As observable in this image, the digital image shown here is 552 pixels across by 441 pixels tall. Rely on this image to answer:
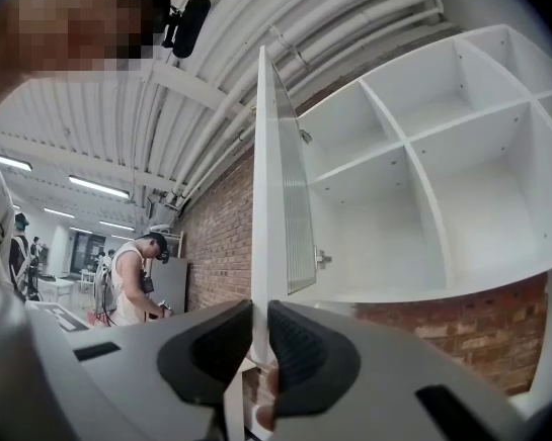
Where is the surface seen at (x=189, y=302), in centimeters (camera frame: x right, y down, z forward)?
(-115.8, 113.2, 172.8)

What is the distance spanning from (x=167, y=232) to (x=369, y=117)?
2.967 meters

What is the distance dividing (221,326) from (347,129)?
75.4 cm

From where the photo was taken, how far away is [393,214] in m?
0.456

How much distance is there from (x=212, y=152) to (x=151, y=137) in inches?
40.60

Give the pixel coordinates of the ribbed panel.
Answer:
[297,202]

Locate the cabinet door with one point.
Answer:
[276,172]

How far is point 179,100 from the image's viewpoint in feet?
3.799

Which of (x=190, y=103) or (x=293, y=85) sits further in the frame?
(x=190, y=103)

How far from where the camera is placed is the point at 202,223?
193.6 cm

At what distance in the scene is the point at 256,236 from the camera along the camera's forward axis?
118 millimetres

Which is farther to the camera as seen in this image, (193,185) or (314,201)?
(193,185)

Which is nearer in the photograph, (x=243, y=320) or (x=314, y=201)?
(x=243, y=320)

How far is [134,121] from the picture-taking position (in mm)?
1194

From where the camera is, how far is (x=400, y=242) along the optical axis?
0.424m

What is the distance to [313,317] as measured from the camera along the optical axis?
3.21 inches

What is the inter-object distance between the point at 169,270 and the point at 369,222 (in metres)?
2.234

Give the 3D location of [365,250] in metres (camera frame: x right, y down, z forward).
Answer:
(0.309, 0.101, 0.491)

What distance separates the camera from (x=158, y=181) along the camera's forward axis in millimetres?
2282
